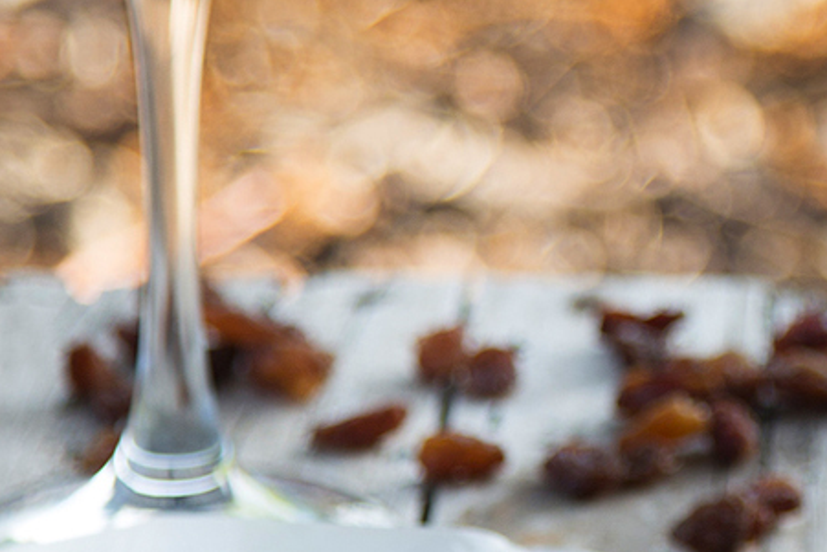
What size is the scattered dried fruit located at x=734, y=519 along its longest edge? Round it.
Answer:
~2cm
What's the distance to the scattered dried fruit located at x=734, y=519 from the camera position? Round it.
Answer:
~66cm
